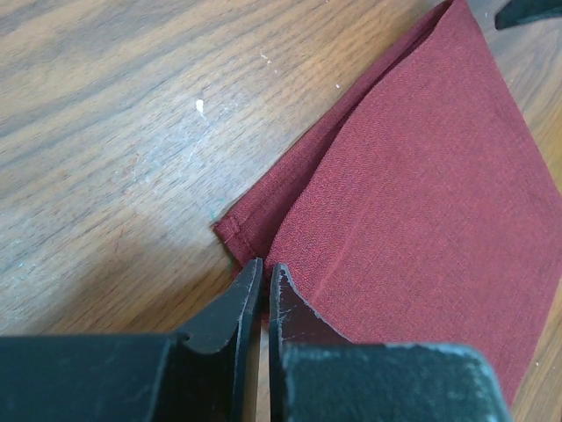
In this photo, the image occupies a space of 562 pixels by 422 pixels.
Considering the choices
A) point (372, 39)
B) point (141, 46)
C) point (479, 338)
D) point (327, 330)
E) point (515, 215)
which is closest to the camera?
point (327, 330)

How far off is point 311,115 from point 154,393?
0.19 meters

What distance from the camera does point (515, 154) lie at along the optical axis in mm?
288

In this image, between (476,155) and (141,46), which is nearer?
(141,46)

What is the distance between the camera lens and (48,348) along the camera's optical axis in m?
0.03

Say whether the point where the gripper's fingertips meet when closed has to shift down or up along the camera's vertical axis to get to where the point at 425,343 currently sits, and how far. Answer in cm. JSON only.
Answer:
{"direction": "down", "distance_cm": 6.1}

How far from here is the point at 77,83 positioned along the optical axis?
14.6 centimetres

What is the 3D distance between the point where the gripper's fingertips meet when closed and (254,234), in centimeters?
3.5

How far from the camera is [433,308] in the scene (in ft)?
0.78

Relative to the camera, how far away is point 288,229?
184mm

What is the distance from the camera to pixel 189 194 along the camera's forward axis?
0.17 m

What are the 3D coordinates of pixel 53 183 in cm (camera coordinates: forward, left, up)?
(14.1, 9.7, 1.3)

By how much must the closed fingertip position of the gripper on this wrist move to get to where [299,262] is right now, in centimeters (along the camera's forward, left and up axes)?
(4.0, -1.5, -0.2)

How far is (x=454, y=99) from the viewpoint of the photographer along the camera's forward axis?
0.26m

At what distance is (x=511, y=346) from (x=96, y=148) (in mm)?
321

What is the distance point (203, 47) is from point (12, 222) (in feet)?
0.38

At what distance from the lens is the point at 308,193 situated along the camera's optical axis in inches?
7.56

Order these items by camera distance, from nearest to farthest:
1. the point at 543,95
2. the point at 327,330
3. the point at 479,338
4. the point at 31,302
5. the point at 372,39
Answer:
1. the point at 327,330
2. the point at 31,302
3. the point at 372,39
4. the point at 479,338
5. the point at 543,95

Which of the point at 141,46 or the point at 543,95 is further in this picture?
the point at 543,95

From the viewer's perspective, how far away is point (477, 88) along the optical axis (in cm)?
26.9

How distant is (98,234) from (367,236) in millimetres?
148

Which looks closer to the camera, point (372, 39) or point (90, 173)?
point (90, 173)

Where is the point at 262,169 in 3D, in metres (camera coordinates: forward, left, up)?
(0.186, 0.013, 0.024)

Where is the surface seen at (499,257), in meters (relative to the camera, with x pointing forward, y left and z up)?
(0.274, -0.172, -0.035)

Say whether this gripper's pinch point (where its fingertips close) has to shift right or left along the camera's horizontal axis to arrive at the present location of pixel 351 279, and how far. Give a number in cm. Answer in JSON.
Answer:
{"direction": "right", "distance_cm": 4.7}

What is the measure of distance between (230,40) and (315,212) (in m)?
0.10

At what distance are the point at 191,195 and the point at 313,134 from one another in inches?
3.13
